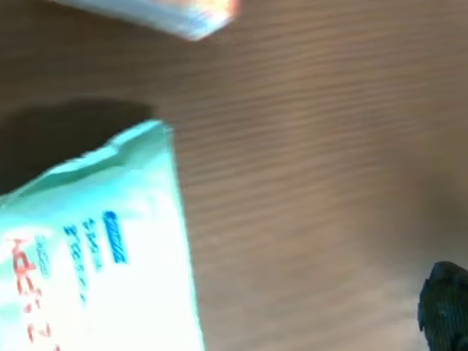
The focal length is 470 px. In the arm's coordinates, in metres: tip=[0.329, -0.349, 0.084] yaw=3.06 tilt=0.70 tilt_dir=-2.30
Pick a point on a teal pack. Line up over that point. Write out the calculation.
Teal pack: pixel (70, 247)
Going straight down, the gripper lands at: (109, 246)
Error right in the picture ≈ -0.012 m
Error up in the picture ≈ 0.000 m
Picture right, in the arm's axes = (cos(yaw), sin(yaw)) = (cos(3.06), sin(3.06)) = (-0.997, 0.082)
Picture up, in the arm's axes = (-sin(yaw), cos(yaw)) = (-0.082, -0.997)
Move = error right · picture right + error up · picture up = -0.012 · (-0.997, 0.082) + 0.000 · (-0.082, -0.997) = (0.012, -0.001) m
New position = tip + move = (0.329, -0.349) + (0.012, -0.001) = (0.341, -0.350) m
Distance to move = √(0.012² + (-0.001)²) = 0.012 m
Already lined up (within 0.02 m)? 0.012 < 0.02, so yes
